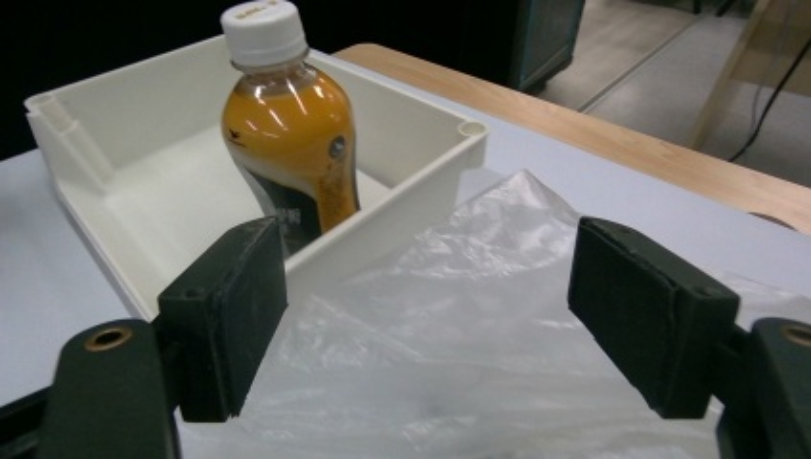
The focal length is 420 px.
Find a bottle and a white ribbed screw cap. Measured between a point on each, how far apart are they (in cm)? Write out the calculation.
Bottle: pixel (287, 121), depth ≈ 17.2 cm
White ribbed screw cap: pixel (263, 29), depth ≈ 15.4 cm
Gap in the image plane ≈ 3.0 cm
Depth gap = 17.2 − 15.4 = 1.8 cm
Total distance = √(gap in the image plane² + depth gap²) = √(3.0² + 1.8²) = 3.5 cm
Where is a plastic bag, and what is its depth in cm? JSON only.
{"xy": [437, 360], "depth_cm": 22.9}
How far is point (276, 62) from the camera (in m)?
0.16
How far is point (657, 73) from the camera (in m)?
1.99
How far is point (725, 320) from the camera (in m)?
0.07
